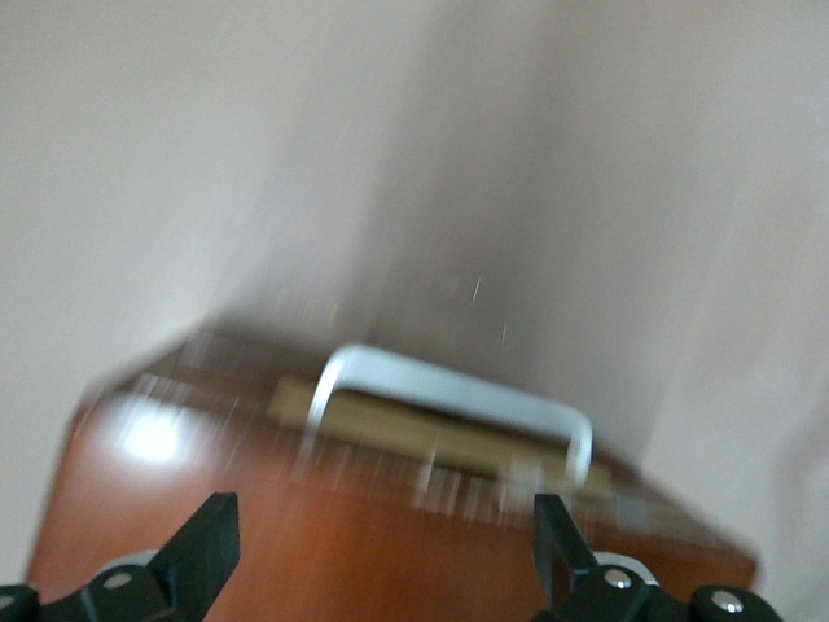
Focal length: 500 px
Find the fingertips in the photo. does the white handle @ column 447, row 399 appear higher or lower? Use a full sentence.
The white handle @ column 447, row 399 is higher in the photo.
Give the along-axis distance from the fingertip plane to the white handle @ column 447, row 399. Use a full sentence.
The gripper's remaining advance to be level with the white handle @ column 447, row 399 is 125 millimeters.
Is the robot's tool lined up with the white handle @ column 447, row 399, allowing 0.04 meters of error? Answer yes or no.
Yes.
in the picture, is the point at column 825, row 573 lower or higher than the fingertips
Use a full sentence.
In the picture, the point at column 825, row 573 appears lower than the fingertips.
